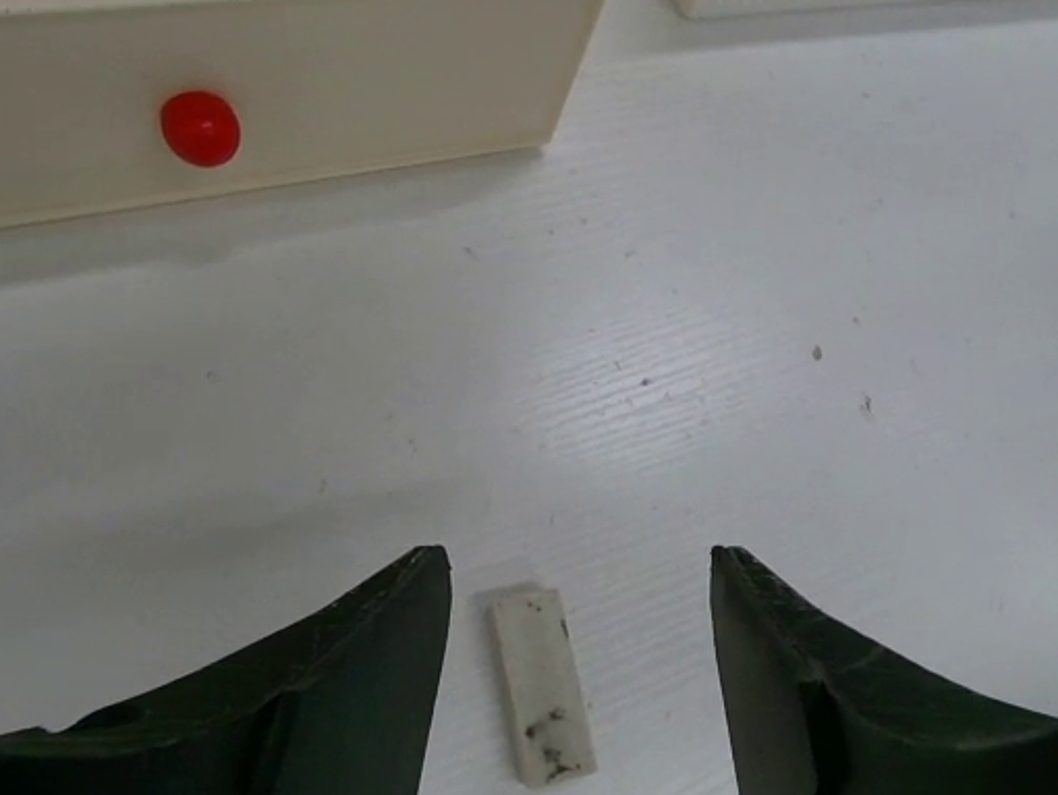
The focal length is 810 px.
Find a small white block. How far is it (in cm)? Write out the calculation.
Pixel: (550, 727)
Opposite edges: (522, 592), (560, 781)
Span in pixels = sqrt((560 - 522)^2 + (781 - 592)^2) = 193 px
Physical span: about 5.4 cm
Distance from the camera = focal length * physical span / span in pixels = 810 * 5.4 / 193 = 22.7 cm
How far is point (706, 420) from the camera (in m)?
0.280
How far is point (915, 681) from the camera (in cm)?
8.3
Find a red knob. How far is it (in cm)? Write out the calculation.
Pixel: (200, 125)
Opposite edges: (200, 92), (200, 165)
Span in pixels = 165 - 92 = 73 px
Physical span: about 1.8 cm
Distance from the camera = focal length * physical span / span in pixels = 810 * 1.8 / 73 = 20.0 cm
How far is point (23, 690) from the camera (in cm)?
20.3
